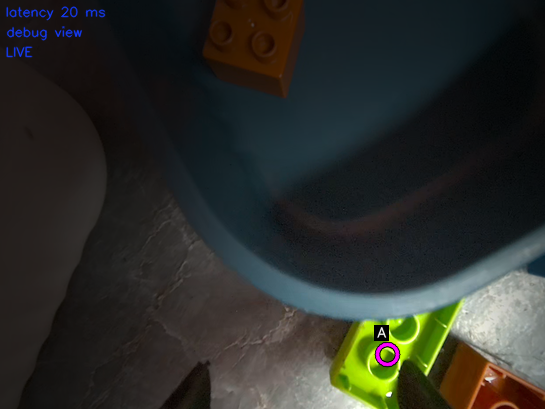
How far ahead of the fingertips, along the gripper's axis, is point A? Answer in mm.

About 22 mm

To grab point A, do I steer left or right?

Right

